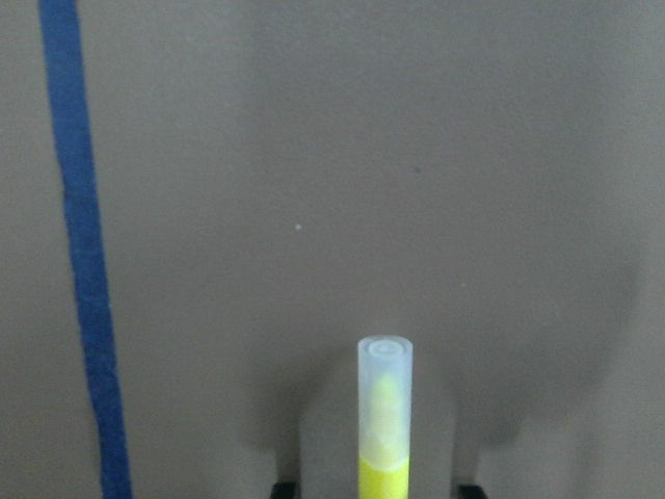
The point at (61, 293) to the point at (202, 96), how far in cm? About 7.1 cm.
How far back from the lens is the yellow pen at (384, 431) in cm? Somewhere near 14.4 cm.
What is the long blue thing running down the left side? It is a blue stripe on the grey-brown surface, which looks like a strip of tape or a painted line.
Estimate how far the point at (585, 206) lies from the yellow pen at (384, 431) in the physical scene. Measure in cm. My estimate is 8.7 cm.
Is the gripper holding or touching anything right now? It doesn't appear to be gripping anything, though an object lies between its two dark fingertips at the bottom edge.
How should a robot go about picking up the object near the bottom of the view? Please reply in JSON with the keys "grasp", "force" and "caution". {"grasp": "close the fingers on both sides of the yellow body", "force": "gentle", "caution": "avoid pulling on the translucent end, as it may come off"}
How far does the camera sit from the point at (615, 261) in cm? Roughly 13.9 cm.
